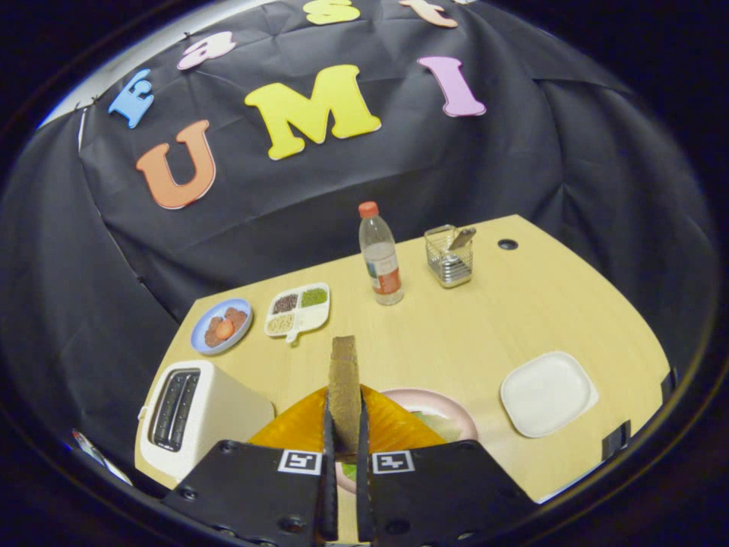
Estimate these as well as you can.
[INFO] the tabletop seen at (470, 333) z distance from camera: 14.9 inches
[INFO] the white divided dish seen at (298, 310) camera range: 20.8 inches
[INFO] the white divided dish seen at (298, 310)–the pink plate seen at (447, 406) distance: 15.3 inches
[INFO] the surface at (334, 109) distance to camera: 22.7 inches
